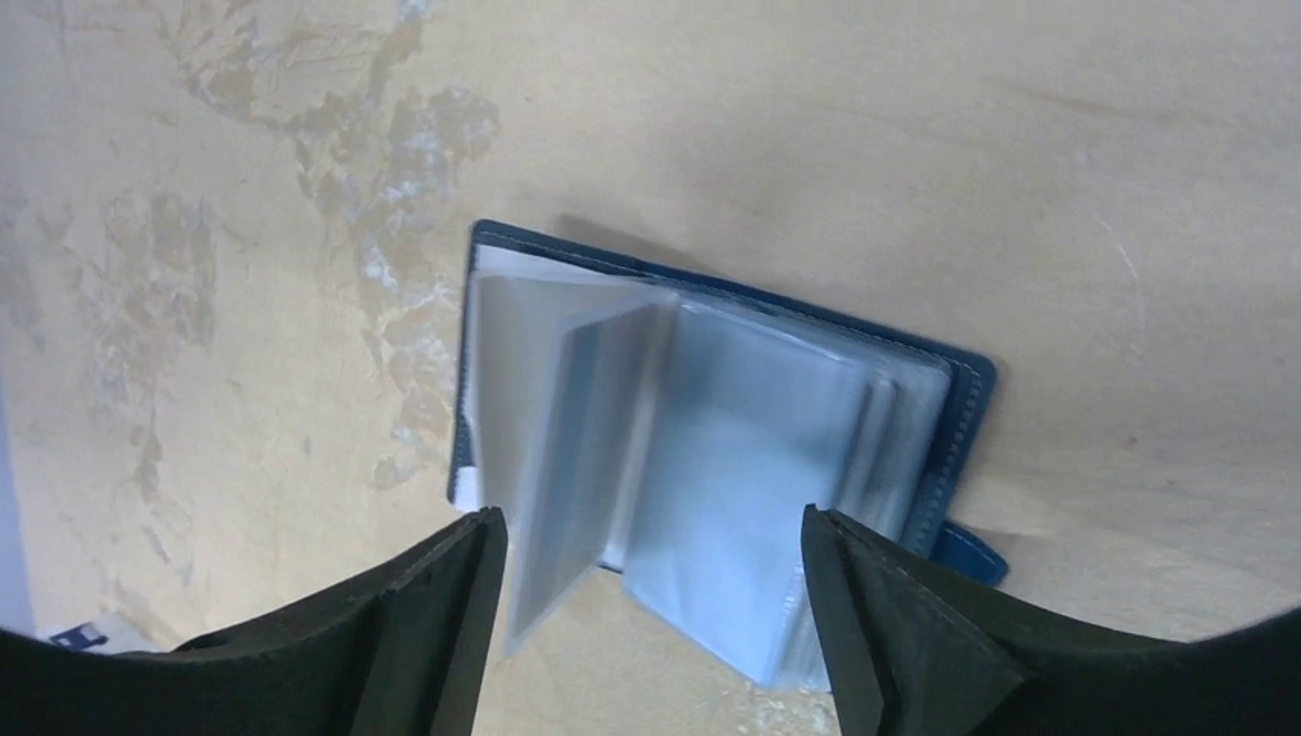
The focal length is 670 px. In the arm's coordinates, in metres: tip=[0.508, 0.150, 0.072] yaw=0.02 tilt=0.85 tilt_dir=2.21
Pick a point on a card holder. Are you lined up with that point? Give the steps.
Card holder: at (680, 410)
Where the gripper would land if lowered straight down: (727, 502)
Gap right in the picture: about -0.015 m
Gap up in the picture: about 0.023 m
Picture right, in the arm's axes = (cos(yaw), sin(yaw)) = (cos(0.02), sin(0.02)) = (1.000, 0.020)
Picture up, in the arm's axes = (-sin(yaw), cos(yaw)) = (-0.020, 1.000)
Move = gap right * picture right + gap up * picture up = -0.015 * (1.000, 0.020) + 0.023 * (-0.020, 1.000) = (-0.015, 0.023) m
New position = tip + move = (0.508, 0.150) + (-0.015, 0.023) = (0.493, 0.173) m
Distance to move = sqrt((-0.015)^2 + 0.023^2) = 0.027 m
Lined up (within 0.02 m)? 0.027 >= 0.02, so no
